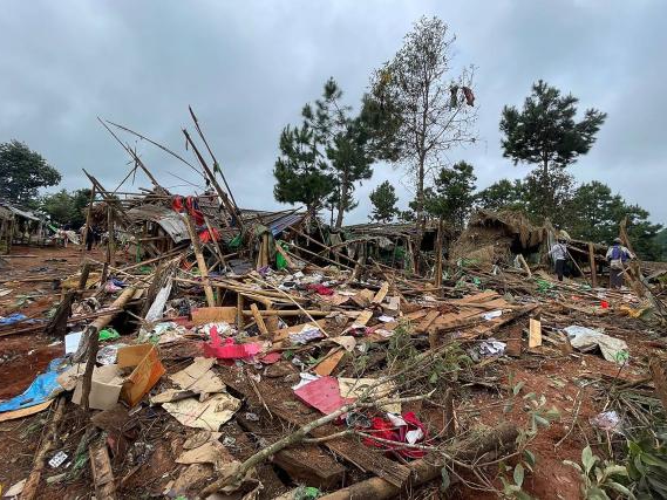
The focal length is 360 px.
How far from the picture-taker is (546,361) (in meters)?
4.70

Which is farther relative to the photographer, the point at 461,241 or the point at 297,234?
the point at 461,241

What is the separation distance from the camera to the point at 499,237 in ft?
49.8

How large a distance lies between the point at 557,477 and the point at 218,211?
10.6 metres

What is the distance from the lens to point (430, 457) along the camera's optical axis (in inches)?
102

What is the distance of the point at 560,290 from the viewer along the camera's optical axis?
9926 millimetres

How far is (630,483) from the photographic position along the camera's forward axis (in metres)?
2.30

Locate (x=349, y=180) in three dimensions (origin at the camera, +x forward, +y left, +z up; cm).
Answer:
(2446, -115, 470)

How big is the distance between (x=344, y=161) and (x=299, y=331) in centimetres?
1943

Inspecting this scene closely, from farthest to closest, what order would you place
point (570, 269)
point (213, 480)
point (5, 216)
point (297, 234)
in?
1. point (5, 216)
2. point (570, 269)
3. point (297, 234)
4. point (213, 480)

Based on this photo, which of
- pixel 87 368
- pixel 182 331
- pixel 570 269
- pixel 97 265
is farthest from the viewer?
pixel 570 269

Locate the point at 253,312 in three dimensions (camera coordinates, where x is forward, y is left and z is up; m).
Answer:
(5.84, 1.26, -0.99)

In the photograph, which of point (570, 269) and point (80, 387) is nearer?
point (80, 387)

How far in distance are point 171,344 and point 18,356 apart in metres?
1.81

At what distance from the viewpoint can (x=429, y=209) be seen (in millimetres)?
21445

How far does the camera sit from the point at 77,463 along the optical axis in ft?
9.20

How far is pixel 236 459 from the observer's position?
8.92 feet

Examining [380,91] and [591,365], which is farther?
[380,91]

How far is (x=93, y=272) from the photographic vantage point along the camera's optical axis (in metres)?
9.65

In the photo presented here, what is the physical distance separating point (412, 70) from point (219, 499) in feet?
52.1

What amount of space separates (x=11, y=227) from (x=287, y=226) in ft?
59.2

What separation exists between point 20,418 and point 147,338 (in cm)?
167

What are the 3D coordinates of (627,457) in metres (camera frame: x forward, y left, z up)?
(2.45, -2.07, -1.46)
